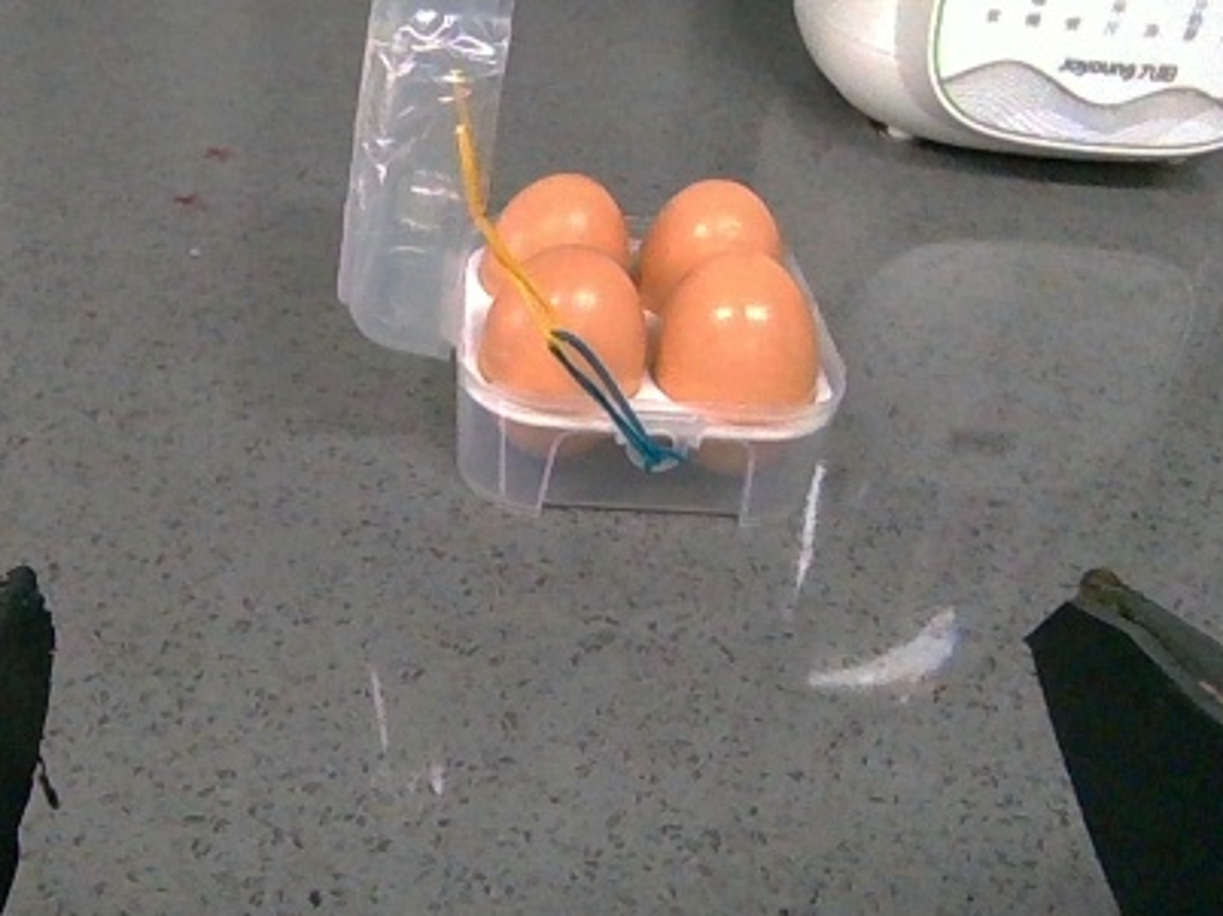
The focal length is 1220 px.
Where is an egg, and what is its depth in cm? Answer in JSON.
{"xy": [737, 327], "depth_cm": 30.2}
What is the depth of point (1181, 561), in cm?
31.2
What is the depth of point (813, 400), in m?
0.311
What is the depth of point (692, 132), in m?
0.546
